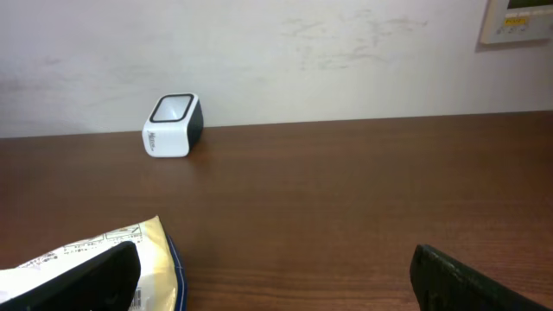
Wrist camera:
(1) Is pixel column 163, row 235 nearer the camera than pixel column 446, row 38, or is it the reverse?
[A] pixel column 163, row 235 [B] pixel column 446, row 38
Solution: A
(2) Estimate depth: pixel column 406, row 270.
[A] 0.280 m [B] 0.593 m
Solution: A
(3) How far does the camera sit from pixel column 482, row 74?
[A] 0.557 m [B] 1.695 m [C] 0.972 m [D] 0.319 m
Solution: A
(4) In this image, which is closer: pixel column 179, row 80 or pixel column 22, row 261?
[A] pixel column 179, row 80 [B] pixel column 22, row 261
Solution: B
